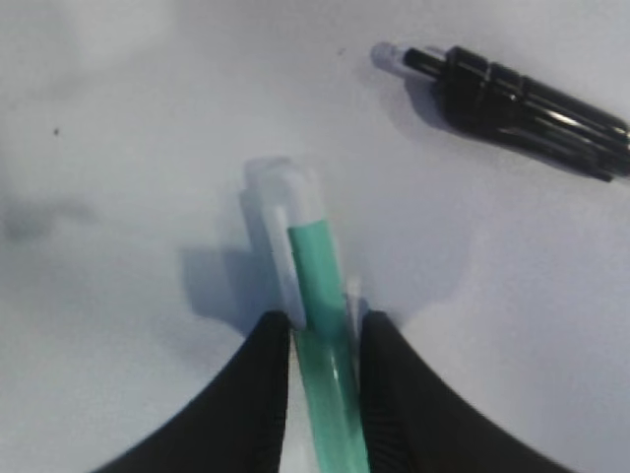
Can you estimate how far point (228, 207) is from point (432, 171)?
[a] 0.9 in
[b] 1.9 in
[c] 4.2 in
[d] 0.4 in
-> b
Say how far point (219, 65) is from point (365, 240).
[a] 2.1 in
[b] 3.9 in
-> a
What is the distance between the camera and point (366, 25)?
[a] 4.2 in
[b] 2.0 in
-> a
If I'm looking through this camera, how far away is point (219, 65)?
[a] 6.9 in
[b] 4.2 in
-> b
